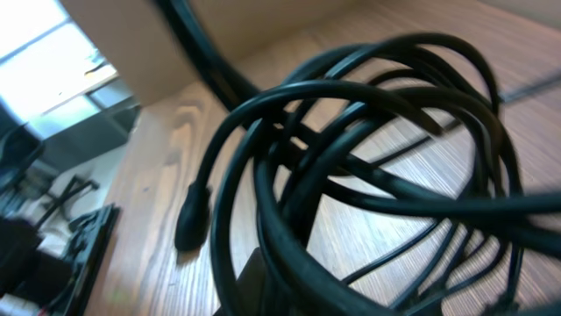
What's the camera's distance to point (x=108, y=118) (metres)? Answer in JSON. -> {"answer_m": 2.263}
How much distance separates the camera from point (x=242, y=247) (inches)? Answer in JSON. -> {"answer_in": 13.9}
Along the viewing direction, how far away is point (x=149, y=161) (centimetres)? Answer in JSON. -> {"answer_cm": 59.5}
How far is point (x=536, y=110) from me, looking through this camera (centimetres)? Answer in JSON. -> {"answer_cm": 31.4}
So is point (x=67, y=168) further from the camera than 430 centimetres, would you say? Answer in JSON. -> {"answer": false}
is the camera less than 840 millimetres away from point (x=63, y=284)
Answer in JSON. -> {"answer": true}
